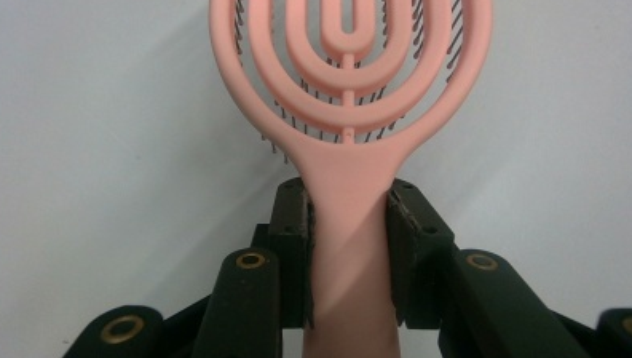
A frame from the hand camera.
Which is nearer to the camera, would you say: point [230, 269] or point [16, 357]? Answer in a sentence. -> Of the two, point [230, 269] and point [16, 357], the one nearest the camera is point [230, 269].
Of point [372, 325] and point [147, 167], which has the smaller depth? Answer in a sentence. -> Comparing how far point [372, 325] and point [147, 167] are from the camera, the nearer is point [372, 325].
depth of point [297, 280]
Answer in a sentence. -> In camera coordinates, point [297, 280] has a depth of 2.8 inches.
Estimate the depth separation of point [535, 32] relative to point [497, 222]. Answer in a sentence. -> Subtracting the depth of point [497, 222] from that of point [535, 32] gives 1.0 inches.
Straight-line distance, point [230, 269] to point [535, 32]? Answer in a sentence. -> The direct distance between point [230, 269] and point [535, 32] works out to 7.5 inches.
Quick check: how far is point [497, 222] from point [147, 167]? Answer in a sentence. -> The estimated distance from point [147, 167] to point [497, 222] is 6.3 inches.
